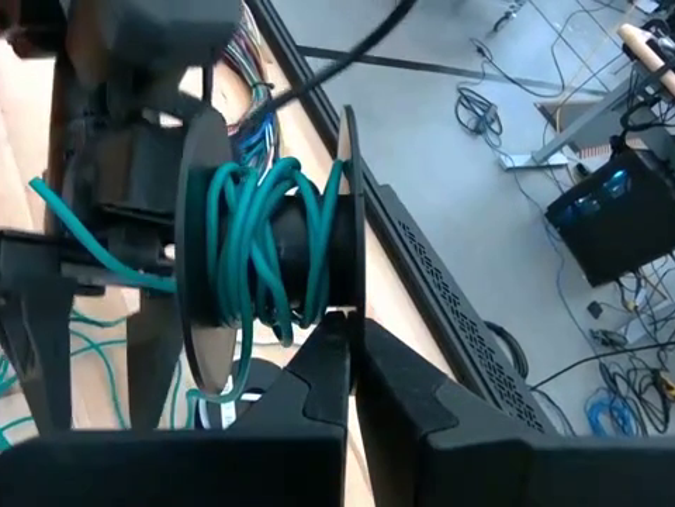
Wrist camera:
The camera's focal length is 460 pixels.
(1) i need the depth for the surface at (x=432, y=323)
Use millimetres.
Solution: 466 millimetres
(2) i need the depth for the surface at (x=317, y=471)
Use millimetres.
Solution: 35 millimetres
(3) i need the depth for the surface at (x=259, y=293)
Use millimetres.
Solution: 116 millimetres
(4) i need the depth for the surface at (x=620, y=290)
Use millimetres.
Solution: 2332 millimetres
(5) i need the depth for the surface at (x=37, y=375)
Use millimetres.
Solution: 179 millimetres
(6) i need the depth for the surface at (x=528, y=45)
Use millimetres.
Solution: 3719 millimetres
